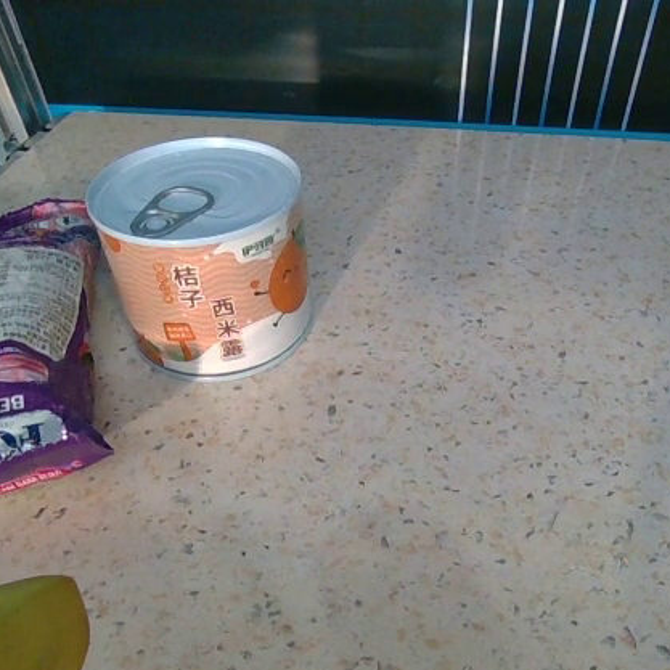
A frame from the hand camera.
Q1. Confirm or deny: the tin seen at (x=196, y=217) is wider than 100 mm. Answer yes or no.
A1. no

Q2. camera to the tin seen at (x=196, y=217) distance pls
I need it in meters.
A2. The camera is 0.212 m from the tin seen at (x=196, y=217).

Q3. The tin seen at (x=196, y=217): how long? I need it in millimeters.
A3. Roughly 95 mm.

